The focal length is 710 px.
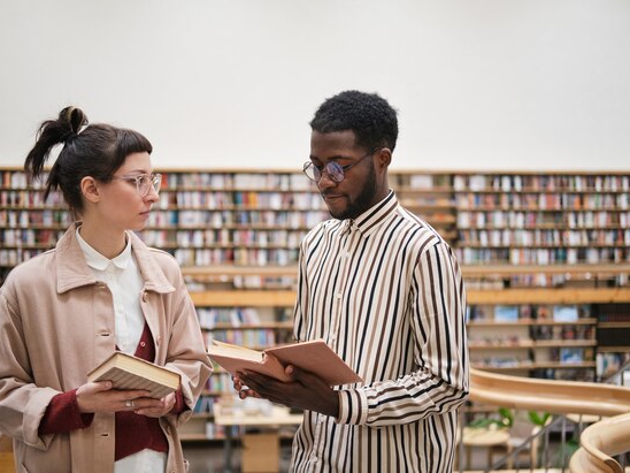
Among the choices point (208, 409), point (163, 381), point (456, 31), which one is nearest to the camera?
point (163, 381)

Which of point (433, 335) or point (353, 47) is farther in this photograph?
point (353, 47)

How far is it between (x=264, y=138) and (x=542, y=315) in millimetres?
4200

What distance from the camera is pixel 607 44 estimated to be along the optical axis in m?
9.88

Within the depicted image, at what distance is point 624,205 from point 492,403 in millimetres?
7622

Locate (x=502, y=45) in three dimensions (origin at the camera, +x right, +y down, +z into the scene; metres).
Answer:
(2.57, -2.61, 9.69)

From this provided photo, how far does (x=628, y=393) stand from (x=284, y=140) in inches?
278

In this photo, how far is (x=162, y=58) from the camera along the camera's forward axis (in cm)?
903

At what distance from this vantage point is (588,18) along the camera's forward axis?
32.3ft

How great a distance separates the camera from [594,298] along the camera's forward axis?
8.78 m

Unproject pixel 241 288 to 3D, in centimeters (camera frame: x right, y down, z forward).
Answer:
(-89, 63, 862)

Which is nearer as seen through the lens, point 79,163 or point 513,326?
point 79,163

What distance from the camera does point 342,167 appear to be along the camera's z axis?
64.5 inches

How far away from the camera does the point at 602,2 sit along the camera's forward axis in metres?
9.87

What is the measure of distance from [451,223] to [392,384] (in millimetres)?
7956

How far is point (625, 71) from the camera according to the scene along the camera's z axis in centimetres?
990

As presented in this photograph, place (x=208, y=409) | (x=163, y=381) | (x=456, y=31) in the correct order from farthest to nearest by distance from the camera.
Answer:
1. (x=456, y=31)
2. (x=208, y=409)
3. (x=163, y=381)

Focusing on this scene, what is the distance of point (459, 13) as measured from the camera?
379 inches

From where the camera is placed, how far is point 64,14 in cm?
889

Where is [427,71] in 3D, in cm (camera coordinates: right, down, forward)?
(151, -222, 955)

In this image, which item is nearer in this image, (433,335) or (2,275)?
(433,335)

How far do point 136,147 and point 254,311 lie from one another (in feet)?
22.3

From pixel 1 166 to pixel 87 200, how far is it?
297 inches
